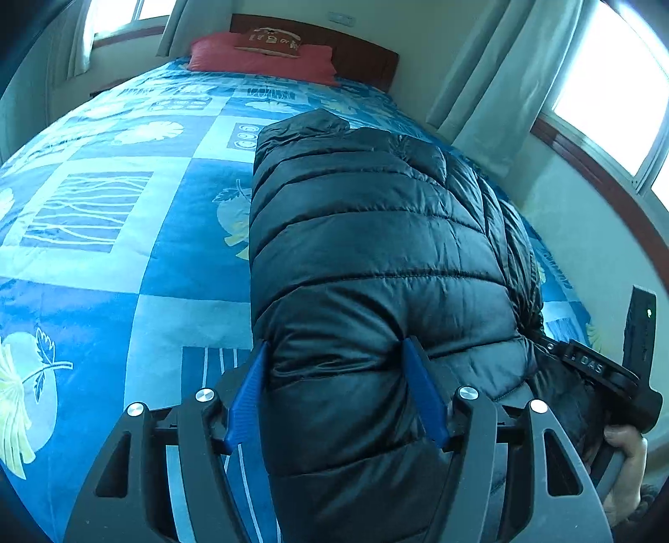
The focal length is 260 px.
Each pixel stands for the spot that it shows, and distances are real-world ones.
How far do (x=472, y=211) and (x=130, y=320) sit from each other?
0.871 ft

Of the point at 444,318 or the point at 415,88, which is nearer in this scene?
the point at 444,318

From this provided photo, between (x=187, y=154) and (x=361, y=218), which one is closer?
(x=361, y=218)

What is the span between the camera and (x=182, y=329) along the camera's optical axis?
0.16 meters

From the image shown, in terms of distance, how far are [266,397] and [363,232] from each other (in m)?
0.09

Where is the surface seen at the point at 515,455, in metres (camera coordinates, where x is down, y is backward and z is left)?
(0.055, -0.051, -0.056)

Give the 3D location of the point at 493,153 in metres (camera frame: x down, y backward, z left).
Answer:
(-0.385, -0.601, -0.472)

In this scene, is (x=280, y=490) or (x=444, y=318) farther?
(x=444, y=318)

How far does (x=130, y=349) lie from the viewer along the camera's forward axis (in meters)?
0.13

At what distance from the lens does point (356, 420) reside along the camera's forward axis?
9.4cm

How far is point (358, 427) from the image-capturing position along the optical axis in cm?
9.3

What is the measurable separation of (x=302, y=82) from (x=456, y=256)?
123.4cm

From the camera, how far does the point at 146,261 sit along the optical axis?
176mm

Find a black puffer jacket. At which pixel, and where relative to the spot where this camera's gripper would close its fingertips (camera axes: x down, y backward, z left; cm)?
(368, 259), offset (-4.5, 0.9, -1.5)

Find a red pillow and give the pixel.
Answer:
(258, 58)

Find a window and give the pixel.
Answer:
(606, 84)

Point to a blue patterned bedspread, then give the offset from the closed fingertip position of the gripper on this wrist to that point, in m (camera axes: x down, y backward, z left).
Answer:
(126,209), offset (-0.110, -0.064, 0.224)

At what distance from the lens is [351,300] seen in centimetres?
11.2

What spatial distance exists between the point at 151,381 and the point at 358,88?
161.4 cm

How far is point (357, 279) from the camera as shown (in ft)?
0.38

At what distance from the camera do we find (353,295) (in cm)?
11.3
